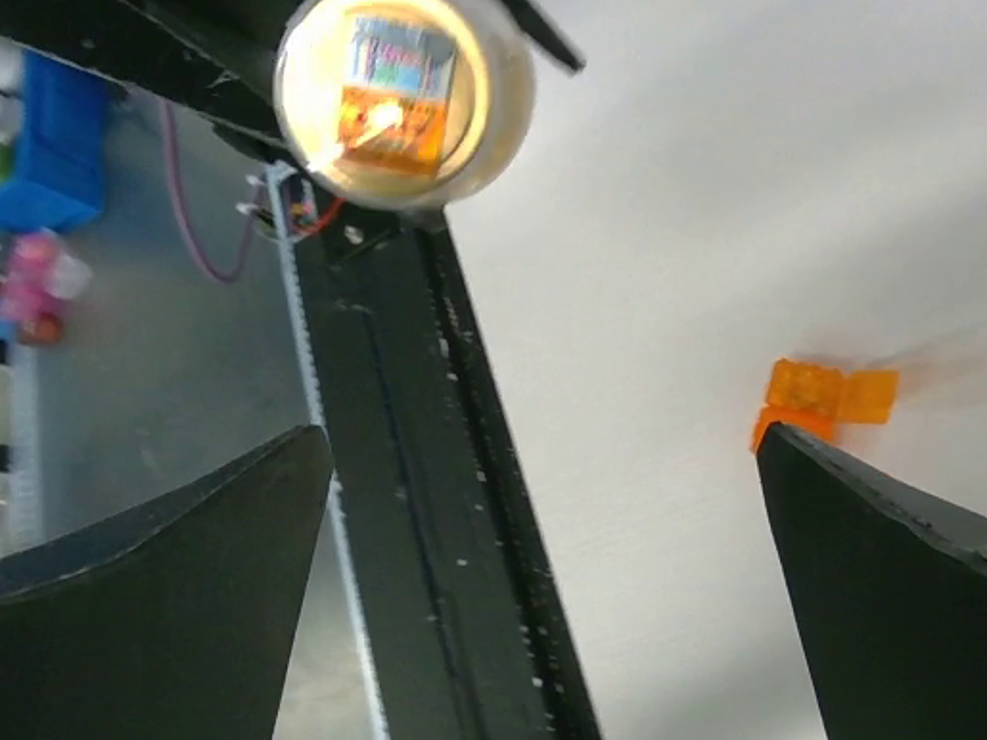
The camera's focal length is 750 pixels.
What's the forward offset of the orange box at pixel (871, 390) from the fingertips along the tool axis?
Options: 302mm | 146mm
146mm

Which side of the fingers is the orange box at pixel (871, 390) on, and how far over?
Options: right: 166mm | left: 166mm
right: 166mm

